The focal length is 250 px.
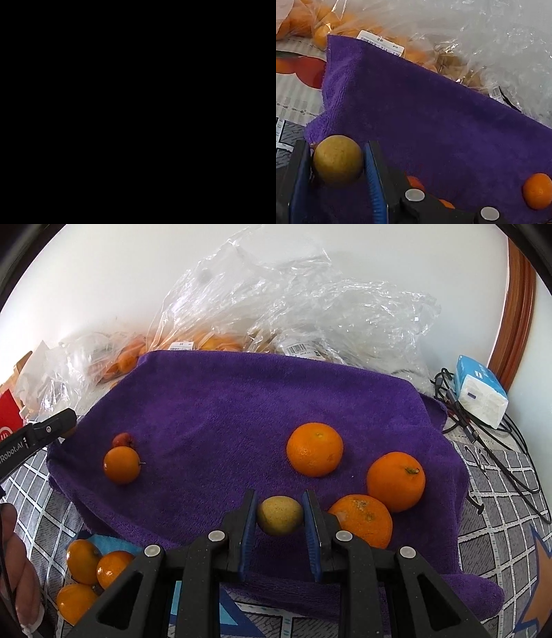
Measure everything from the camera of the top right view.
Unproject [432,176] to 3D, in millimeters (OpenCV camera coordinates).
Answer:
(17, 55, 212)

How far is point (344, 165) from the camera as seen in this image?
0.105 meters

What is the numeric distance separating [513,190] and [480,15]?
247 millimetres

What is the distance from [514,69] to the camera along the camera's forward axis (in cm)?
38.5

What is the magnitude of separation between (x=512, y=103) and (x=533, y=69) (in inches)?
3.77

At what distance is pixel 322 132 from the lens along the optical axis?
14.9 cm

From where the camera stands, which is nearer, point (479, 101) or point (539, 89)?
point (479, 101)

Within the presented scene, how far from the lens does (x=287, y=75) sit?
8.73 inches

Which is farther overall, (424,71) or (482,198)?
(424,71)

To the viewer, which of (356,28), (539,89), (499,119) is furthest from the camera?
(539,89)

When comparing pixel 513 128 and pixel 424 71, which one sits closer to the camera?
pixel 424 71

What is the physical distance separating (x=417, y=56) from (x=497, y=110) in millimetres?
123

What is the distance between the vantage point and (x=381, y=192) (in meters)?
0.083

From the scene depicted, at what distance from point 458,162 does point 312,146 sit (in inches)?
5.81

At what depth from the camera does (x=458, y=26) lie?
1.163ft

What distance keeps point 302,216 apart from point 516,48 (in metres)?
0.380

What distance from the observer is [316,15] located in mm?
274

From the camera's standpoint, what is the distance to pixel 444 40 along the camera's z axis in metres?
0.352

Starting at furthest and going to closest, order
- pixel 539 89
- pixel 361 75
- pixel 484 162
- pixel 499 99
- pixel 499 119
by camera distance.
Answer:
pixel 539 89
pixel 499 99
pixel 499 119
pixel 484 162
pixel 361 75

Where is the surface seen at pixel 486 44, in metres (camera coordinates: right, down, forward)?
(0.115, -0.096, 0.365)

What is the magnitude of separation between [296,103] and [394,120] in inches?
3.67

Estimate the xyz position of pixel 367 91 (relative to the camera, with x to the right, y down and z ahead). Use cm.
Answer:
(-4.2, -1.8, 22.2)

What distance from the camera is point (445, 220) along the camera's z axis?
0.072m
